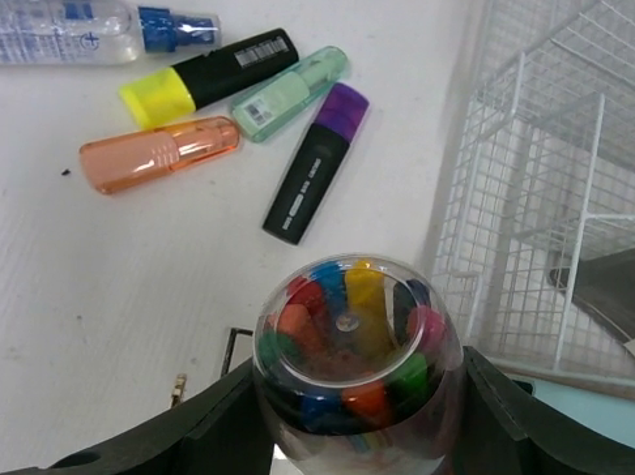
To push the purple cap at column 341, row 112 toward the yellow cap at column 158, row 97, which side of the purple cap at column 341, row 112 does my hand go on, right or left, from the camera's view? Answer: right
Would shifting the purple cap at column 341, row 112 a little to the left in the picture bring it closer to the yellow cap at column 158, row 97 there? Answer: yes
